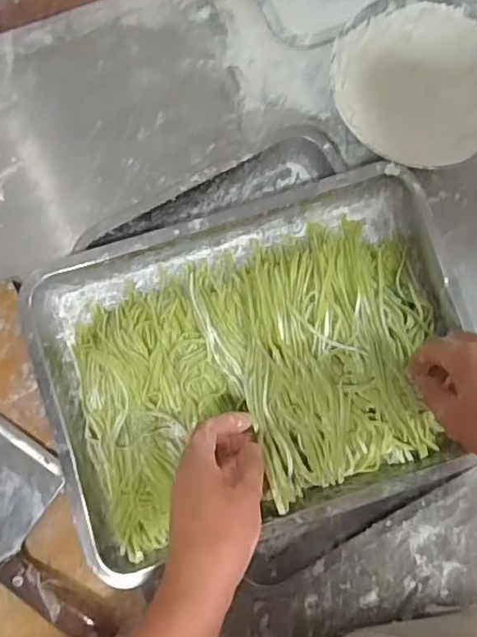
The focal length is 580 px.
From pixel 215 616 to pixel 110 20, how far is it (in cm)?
60.0

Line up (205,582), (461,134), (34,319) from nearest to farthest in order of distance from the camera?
(205,582) → (34,319) → (461,134)

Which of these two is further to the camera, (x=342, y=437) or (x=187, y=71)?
(x=187, y=71)

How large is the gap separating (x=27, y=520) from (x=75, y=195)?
32.4 cm

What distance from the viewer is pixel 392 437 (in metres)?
0.546

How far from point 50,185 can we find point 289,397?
1.121 feet

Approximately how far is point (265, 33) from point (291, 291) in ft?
1.031

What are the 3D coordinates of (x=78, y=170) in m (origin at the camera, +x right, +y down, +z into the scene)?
(-0.173, -0.161, 0.629)

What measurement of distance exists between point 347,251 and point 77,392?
287 mm

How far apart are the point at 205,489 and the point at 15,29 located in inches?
21.54

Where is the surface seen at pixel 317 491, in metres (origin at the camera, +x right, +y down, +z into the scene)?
(0.073, 0.158, 0.552)

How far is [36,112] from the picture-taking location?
2.090ft

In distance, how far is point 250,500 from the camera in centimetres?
43.9

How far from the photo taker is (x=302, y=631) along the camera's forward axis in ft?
1.961

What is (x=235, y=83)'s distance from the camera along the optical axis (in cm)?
64.0

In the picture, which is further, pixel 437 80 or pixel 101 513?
pixel 437 80

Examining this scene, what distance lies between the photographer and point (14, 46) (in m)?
0.648

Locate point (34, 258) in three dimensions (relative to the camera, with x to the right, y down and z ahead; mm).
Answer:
(-217, -65, 629)

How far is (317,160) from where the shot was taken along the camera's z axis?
608 millimetres

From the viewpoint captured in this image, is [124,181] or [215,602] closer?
[215,602]

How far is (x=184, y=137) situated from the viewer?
24.69 inches

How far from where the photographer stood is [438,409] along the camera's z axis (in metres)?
0.445

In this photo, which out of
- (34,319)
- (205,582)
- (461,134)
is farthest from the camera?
(461,134)
